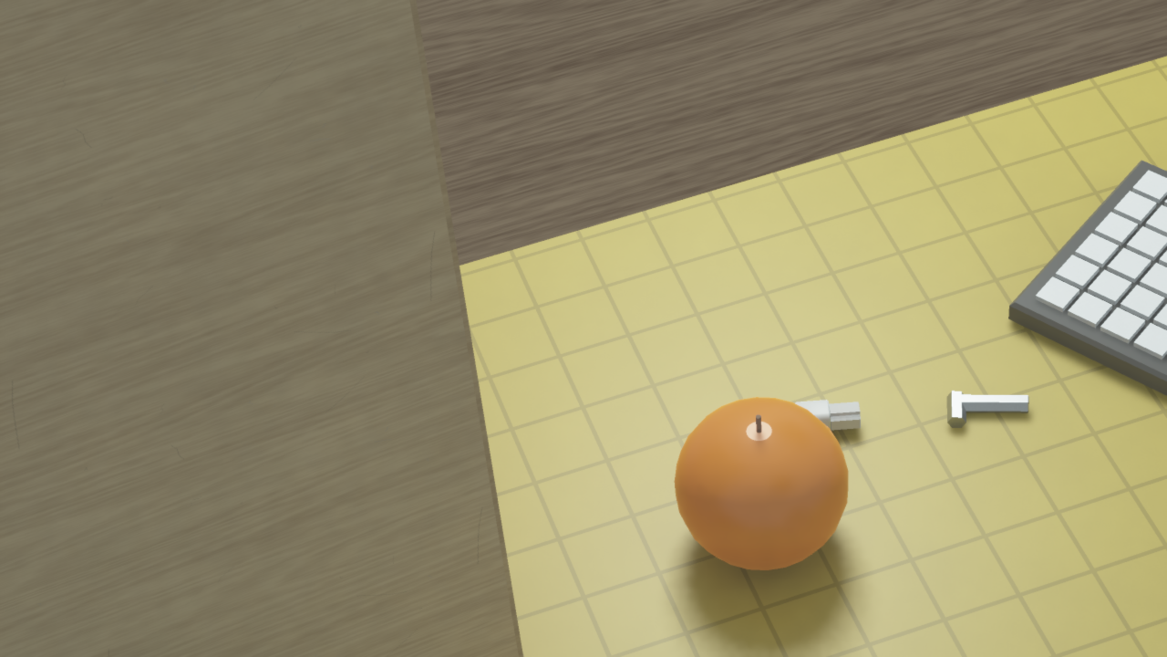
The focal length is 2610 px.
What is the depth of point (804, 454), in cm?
119.8
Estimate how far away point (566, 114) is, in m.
2.764
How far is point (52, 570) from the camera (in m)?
1.021
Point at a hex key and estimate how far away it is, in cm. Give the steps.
Location: (983, 405)
Edge pixels: (947, 409), (1028, 409)
Span in pixels = 1028 − 947 = 81 px
Actual span ≈ 4.0 cm
Depth = focal length × actual span ÷ span in pixels = 2610 × 4.0 ÷ 81 = 128.9 cm
